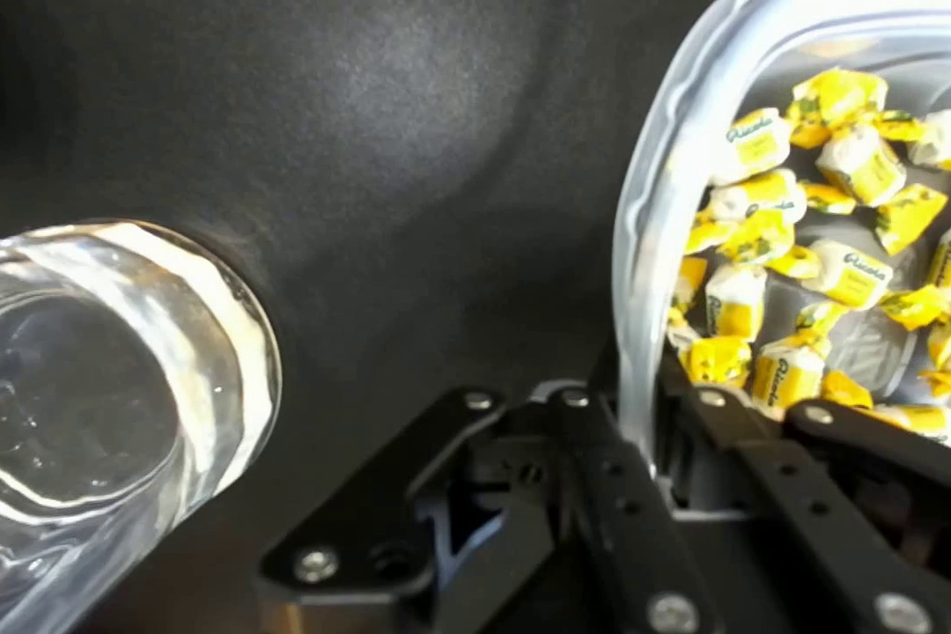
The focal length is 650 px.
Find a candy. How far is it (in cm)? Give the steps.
Pixel: (854, 278)
Edges: (834, 299), (856, 250)
Size in the image = √((856 - 834)² + (299 - 250)²) = 54 px
Real size ≈ 1.4 cm
Distance = focal length × real size / size in the image = 650 × 1.4 / 54 = 16.9 cm
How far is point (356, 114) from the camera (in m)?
0.191
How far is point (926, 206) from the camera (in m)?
0.177
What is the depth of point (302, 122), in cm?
19.1
